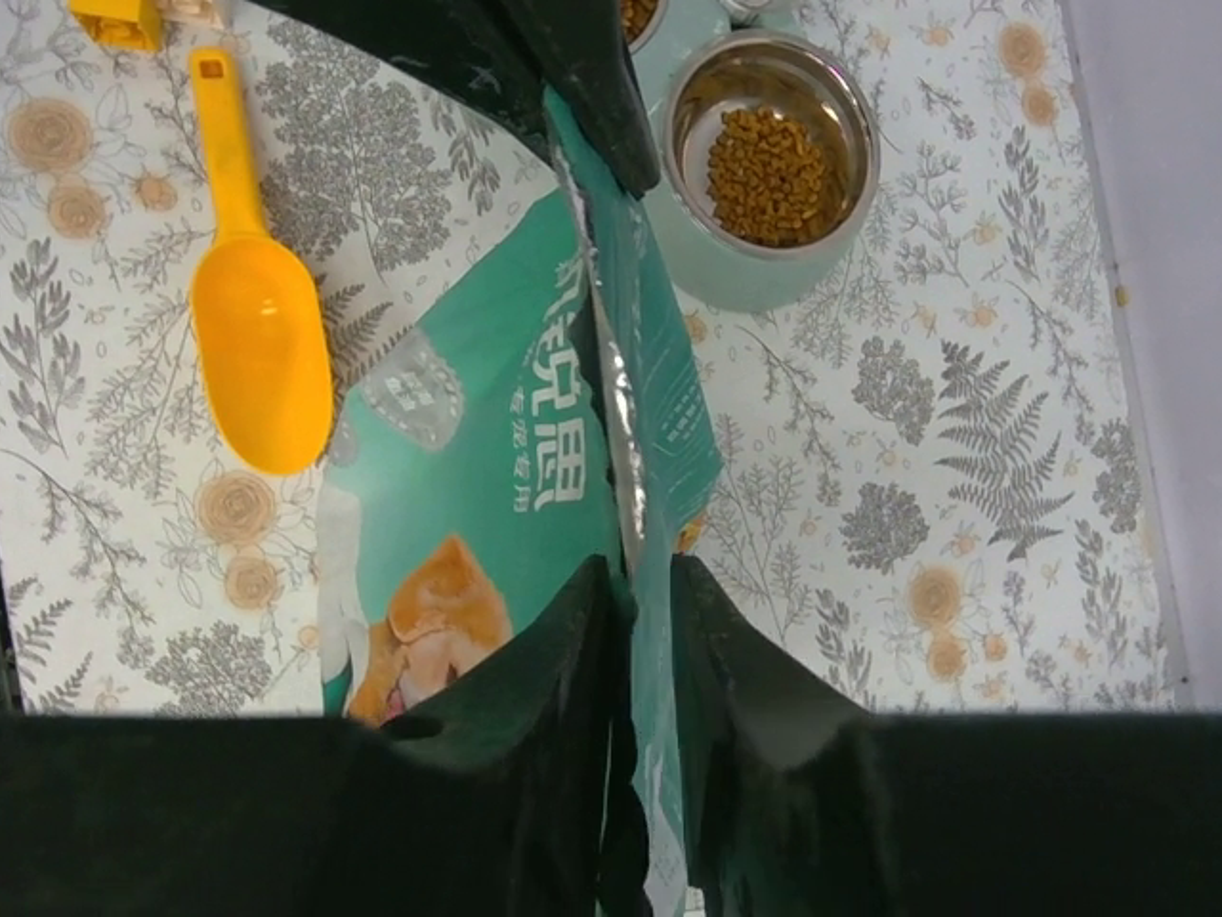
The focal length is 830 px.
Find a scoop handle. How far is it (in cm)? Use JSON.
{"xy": [214, 75], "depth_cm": 43.5}
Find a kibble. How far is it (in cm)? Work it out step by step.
Position in the image: (772, 186)
Edges: (709, 177), (833, 177)
Size in the image = 833 - 709 = 124 px
Physical size ≈ 7.9 cm
Depth = focal length * physical size / size in the image = 830 * 7.9 / 124 = 52.9 cm
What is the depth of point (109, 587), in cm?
42.7
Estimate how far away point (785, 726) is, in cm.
7.3
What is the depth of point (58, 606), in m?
0.420
